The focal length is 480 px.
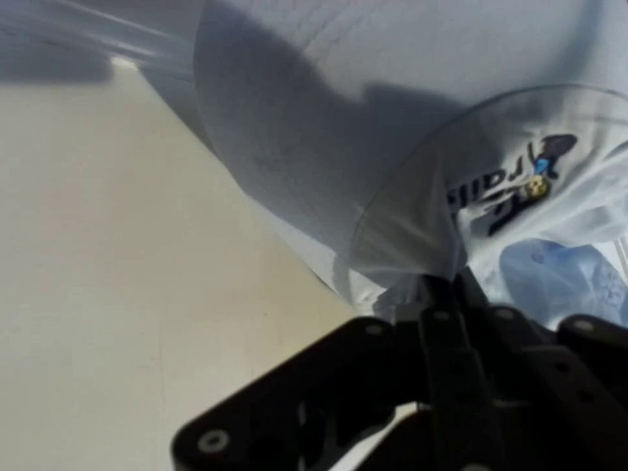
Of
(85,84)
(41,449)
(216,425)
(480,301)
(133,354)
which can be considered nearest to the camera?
(216,425)

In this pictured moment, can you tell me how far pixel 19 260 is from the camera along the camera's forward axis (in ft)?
0.600

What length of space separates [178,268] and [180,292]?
0.42 inches

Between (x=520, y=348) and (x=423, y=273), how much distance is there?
0.054 metres

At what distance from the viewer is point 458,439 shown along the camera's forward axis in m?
0.073

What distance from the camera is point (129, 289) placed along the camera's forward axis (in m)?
0.199

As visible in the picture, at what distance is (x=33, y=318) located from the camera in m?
0.179

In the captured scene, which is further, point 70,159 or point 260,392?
point 70,159

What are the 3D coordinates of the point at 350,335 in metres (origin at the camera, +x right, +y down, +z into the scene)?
(0.009, 0.024, 0.116)

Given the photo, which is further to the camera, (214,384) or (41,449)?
(214,384)

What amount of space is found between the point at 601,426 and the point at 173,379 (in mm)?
161

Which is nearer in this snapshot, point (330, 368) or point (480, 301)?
point (330, 368)

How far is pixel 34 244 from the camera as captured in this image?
0.614 feet

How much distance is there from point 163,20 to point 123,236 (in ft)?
0.350

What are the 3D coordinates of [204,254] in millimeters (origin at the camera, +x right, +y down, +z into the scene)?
(-49, 9, 221)

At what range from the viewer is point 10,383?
169 mm

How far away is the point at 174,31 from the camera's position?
9.42 inches

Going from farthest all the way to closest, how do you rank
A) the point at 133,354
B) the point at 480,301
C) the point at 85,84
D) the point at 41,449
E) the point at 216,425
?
the point at 85,84 > the point at 133,354 > the point at 41,449 > the point at 480,301 > the point at 216,425

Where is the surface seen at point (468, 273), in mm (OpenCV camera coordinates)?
(49, 12, 150)

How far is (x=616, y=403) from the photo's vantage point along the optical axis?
0.082m

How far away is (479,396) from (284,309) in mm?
155

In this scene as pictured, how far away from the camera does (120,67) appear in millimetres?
231

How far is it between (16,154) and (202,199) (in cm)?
7.2
